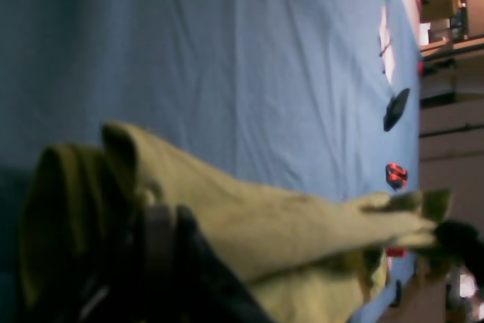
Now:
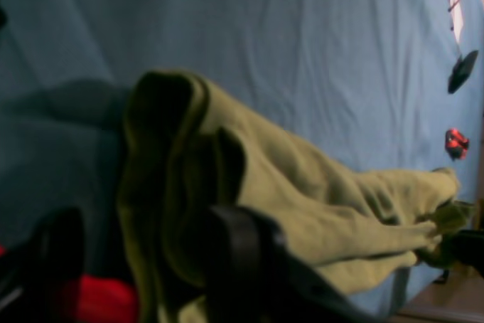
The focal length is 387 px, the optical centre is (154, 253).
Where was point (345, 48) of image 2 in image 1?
[282, 116]
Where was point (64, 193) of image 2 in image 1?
out of view
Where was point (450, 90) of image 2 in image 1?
[386, 129]
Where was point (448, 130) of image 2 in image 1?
[388, 165]
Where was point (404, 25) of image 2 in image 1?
[338, 80]
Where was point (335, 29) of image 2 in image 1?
[270, 101]
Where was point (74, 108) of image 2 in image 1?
out of view
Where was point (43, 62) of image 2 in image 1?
out of view
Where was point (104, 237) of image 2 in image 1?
out of view
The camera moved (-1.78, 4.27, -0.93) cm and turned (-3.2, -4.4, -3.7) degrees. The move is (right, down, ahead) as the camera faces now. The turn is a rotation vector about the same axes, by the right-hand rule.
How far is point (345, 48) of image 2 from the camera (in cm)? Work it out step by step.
Same point in image 1: (282, 116)
Lens distortion: small
With the camera's turn undone = (282, 116) rotated by (3.2, 4.4, 3.7) degrees = (329, 97)
Parallax in y = 97 - 48 = 49 px
Pixels from centre = 97 - 253 = -156 px
Depth = (focal length * move down - pixels from centre * move ahead) / parallax = (387 * 4.27 - (-156) * (-0.93)) / 49 = (1652.49 - 145.08) / 49 = 1507.41 / 49 = 30.8 cm
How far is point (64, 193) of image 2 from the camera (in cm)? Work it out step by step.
Same point in image 1: out of view, so can't triangulate
Depth by eye ≈ 13.8 cm
